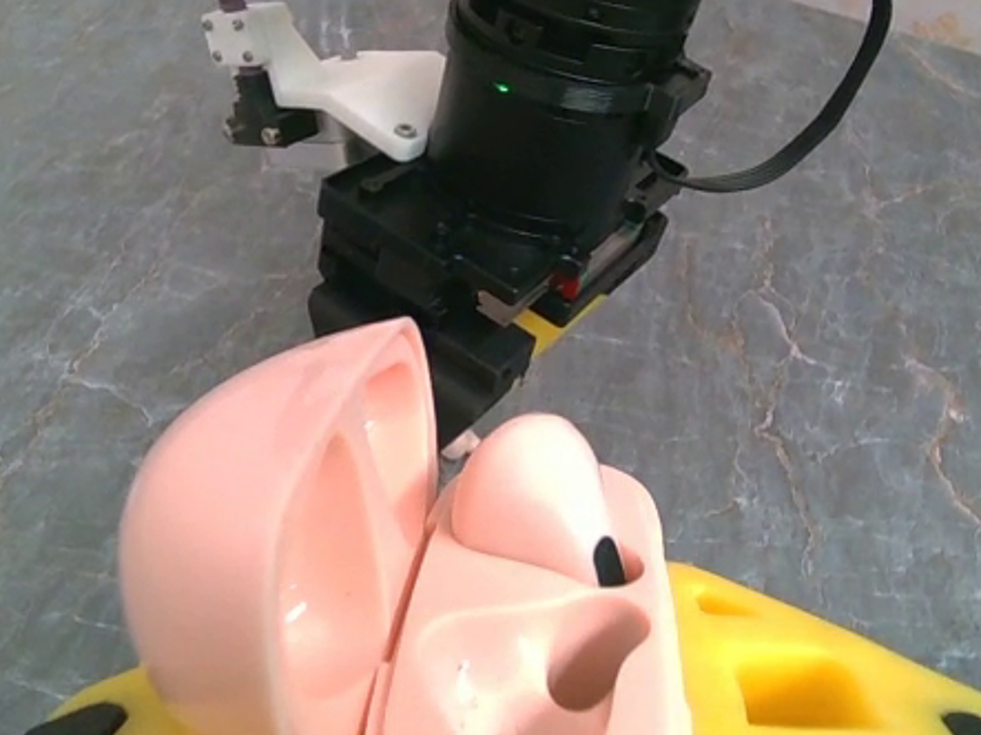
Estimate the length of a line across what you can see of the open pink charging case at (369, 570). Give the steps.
True size ≈ 4.2 cm
Edges: (120, 570), (665, 570)
Size in the image = 665 − 120 = 545 px
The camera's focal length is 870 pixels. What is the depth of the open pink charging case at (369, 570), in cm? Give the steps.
Distance from the camera = focal length × true size ÷ size in the image = 870 × 4.2 ÷ 545 = 6.7 cm
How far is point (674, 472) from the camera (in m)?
0.319
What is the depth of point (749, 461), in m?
0.325
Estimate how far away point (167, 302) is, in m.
0.362
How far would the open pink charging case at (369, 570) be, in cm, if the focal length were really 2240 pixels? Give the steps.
Distance from the camera = focal length × true size ÷ size in the image = 2240 × 4.2 ÷ 545 = 17.3 cm
